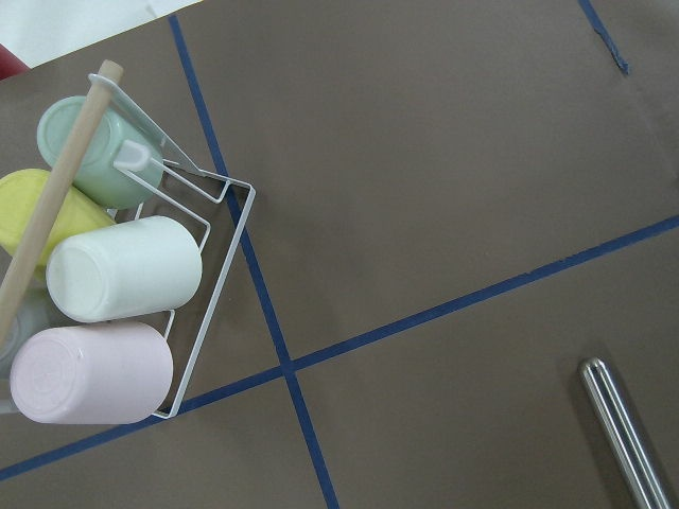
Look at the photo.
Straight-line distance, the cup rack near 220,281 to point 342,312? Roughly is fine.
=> 12 cm.
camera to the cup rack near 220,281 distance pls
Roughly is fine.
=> 47 cm.
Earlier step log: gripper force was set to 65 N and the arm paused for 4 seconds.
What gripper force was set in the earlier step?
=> 65 N
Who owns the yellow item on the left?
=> Can't tell from the photo.
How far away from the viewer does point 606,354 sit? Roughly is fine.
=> 42 cm.
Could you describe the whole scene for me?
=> A white wire rack with a wooden bar holds several pastel cups on the left side of a brownish-grey surface. Strips of blue tape cross on the surface, and a shiny metal rod is at the lower right. A white area and a bit of red show in the upper left corner.
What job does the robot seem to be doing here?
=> It seems to be handling cups and a wire rack, though the exact step isn't clear.
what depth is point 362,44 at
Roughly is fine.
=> 51 cm.
